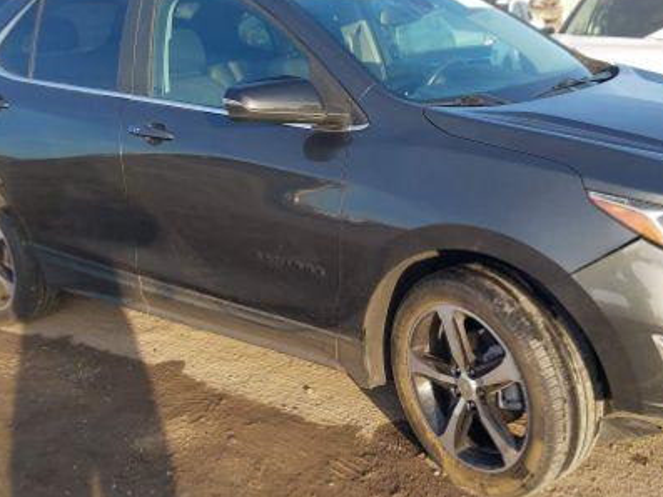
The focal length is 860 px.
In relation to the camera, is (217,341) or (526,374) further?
(217,341)

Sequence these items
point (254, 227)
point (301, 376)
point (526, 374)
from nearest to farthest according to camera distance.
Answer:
1. point (526, 374)
2. point (254, 227)
3. point (301, 376)

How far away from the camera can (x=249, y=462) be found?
3.27 meters

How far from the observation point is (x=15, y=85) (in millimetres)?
4284

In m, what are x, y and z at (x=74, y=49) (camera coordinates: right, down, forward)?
(-1.19, -0.93, 4.08)

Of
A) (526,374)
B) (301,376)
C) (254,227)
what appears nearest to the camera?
(526,374)

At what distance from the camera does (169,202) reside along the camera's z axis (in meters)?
3.54

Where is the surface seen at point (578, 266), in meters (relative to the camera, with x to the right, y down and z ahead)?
(0.73, 0.05, 2.48)

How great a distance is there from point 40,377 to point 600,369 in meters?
2.69

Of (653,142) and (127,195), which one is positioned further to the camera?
(127,195)

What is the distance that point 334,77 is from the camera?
305 centimetres

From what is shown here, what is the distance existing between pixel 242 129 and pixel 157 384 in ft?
4.48

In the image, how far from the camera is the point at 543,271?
2537 millimetres

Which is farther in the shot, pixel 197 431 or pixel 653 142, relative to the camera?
pixel 197 431

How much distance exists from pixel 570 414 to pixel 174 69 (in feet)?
6.96

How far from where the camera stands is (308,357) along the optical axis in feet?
10.9

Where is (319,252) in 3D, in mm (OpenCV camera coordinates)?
(-40, 15, 3072)

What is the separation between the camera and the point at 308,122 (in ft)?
9.91

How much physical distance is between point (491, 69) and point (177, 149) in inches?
51.2

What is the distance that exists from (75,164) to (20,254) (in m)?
0.81

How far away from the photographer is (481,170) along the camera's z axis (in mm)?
2659

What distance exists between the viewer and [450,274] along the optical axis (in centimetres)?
279

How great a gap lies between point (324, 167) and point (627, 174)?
1047mm
